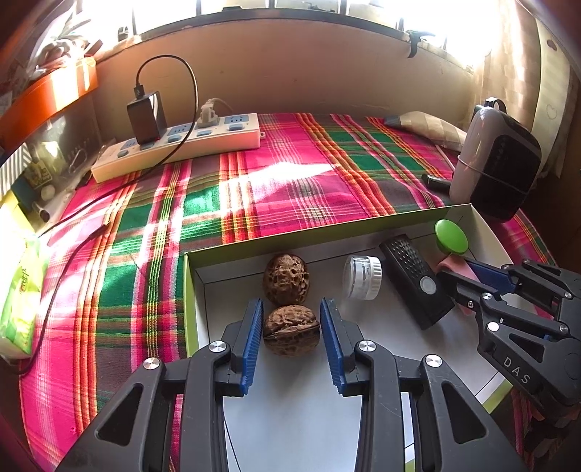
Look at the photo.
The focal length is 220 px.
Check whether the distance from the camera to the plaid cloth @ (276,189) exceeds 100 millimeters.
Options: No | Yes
Yes
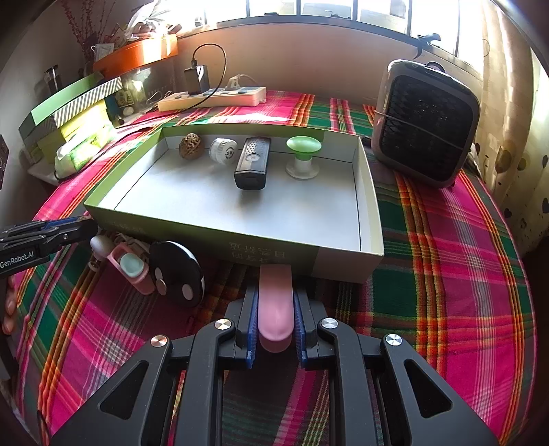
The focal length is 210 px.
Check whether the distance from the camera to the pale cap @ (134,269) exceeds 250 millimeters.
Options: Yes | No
No
